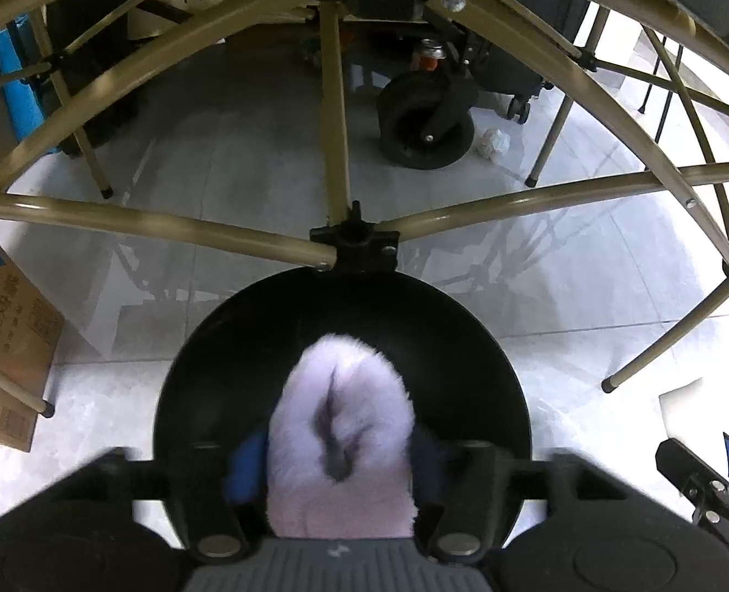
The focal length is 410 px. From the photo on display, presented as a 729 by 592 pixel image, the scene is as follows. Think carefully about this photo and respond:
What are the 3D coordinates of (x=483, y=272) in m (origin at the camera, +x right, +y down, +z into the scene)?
(0.185, -0.037, 0.615)

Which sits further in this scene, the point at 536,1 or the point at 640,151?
the point at 536,1

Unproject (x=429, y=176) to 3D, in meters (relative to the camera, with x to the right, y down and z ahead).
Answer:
(0.120, -0.220, 0.721)

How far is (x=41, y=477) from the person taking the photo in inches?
14.87

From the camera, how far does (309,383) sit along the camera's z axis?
0.459 feet

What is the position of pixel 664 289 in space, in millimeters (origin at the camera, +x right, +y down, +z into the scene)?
(596, -25, 652)

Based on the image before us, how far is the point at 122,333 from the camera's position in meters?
0.51

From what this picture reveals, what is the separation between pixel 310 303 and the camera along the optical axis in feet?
0.86

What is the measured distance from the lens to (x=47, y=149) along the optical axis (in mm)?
136

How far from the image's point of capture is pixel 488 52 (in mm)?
546

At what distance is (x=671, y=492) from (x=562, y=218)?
1.716 feet

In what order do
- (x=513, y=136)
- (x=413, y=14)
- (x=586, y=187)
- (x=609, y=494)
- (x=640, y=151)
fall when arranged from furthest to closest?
(x=513, y=136)
(x=586, y=187)
(x=640, y=151)
(x=413, y=14)
(x=609, y=494)

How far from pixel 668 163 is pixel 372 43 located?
1.01 metres

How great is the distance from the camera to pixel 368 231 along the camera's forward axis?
8.59 inches

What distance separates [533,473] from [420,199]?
63.9 centimetres

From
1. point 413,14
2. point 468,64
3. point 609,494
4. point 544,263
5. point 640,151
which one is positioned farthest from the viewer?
point 544,263

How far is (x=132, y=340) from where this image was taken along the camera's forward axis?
1.647ft

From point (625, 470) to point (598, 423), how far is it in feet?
0.28

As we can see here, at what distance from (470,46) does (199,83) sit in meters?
0.67

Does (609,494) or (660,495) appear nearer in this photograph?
(609,494)

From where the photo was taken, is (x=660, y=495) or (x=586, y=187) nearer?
(x=586, y=187)

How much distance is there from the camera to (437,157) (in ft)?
2.28

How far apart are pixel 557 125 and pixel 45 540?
76.6cm
